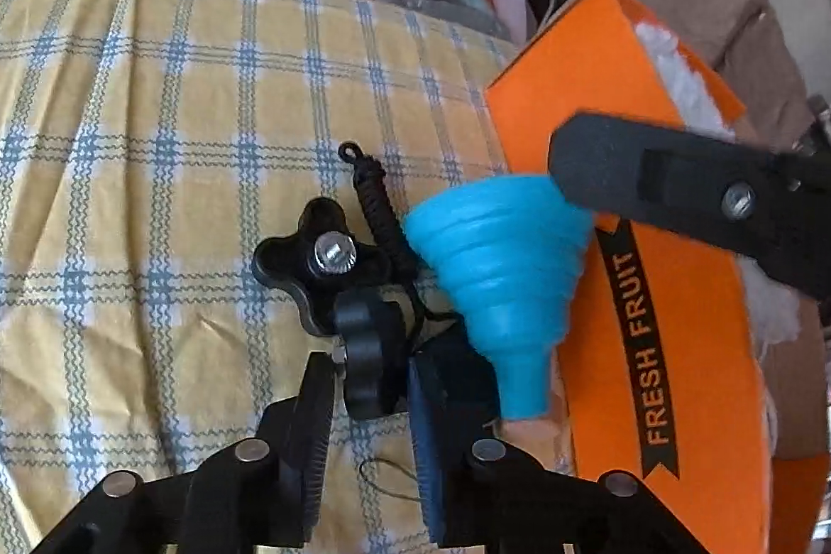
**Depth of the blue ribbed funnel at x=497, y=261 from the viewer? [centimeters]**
approximately 12.6 cm

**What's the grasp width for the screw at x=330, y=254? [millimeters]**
approximately 14 mm

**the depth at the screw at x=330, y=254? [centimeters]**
approximately 13.0 cm

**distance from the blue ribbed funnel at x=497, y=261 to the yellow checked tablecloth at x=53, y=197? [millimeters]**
approximately 138 mm

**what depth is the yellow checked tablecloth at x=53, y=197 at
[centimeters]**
approximately 11.1 cm

